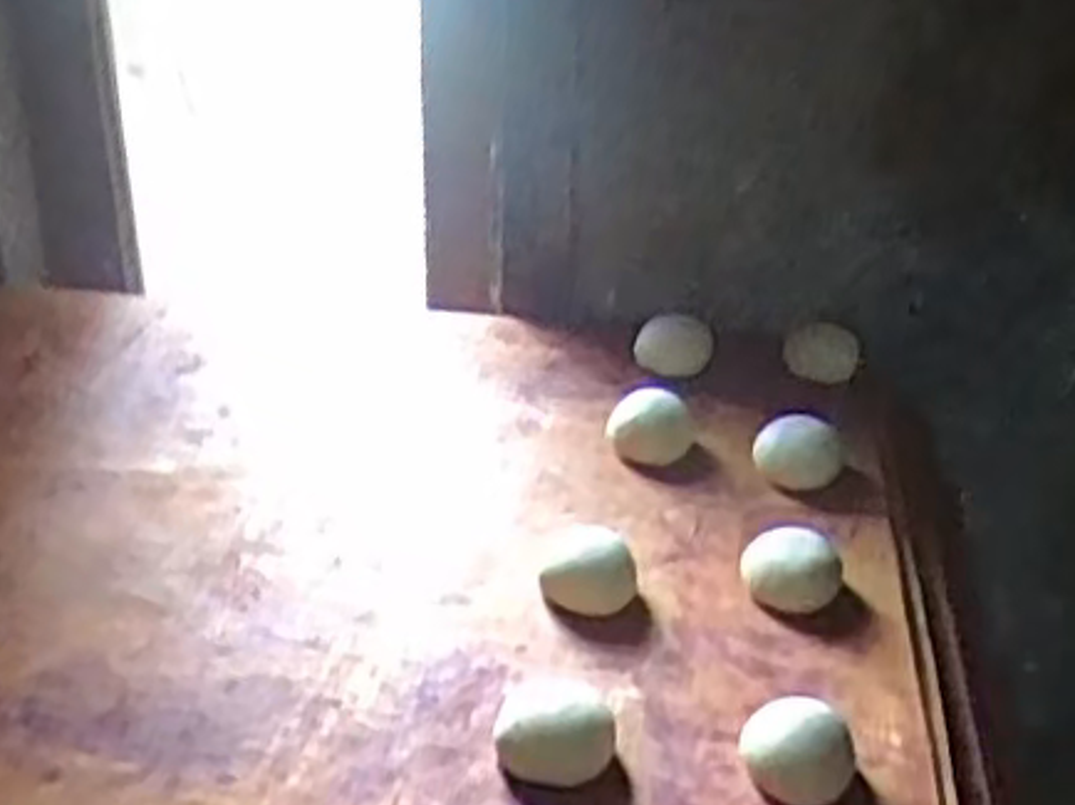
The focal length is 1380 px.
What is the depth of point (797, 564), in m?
0.609
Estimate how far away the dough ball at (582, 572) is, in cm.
61.7
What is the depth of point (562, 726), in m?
0.522
